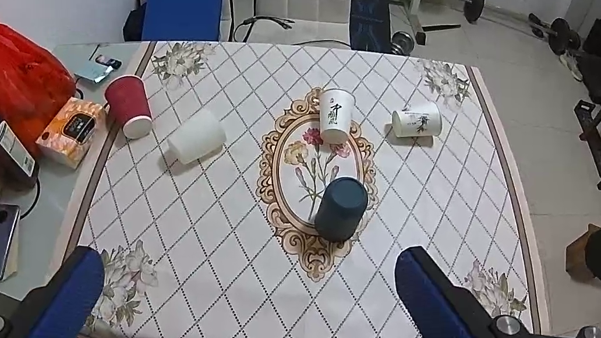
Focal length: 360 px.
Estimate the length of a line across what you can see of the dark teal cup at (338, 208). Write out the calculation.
Real size ≈ 6.7 cm
Edges: (320, 200), (362, 219)
Apparent size = sqrt((362 - 320)^2 + (219 - 200)^2) = 46 px
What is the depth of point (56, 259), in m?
0.539
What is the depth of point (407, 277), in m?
0.108
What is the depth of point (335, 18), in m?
1.396
